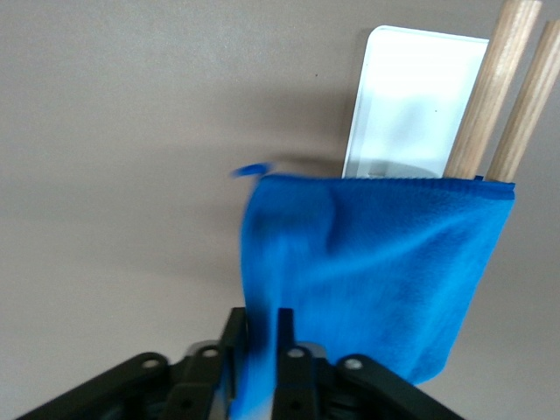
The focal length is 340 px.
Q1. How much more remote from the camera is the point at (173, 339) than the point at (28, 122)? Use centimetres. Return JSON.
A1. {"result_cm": 8.7}

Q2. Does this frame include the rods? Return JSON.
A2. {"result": true}

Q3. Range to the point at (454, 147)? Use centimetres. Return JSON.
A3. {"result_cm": 17.8}

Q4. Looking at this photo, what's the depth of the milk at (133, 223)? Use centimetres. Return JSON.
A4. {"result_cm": null}

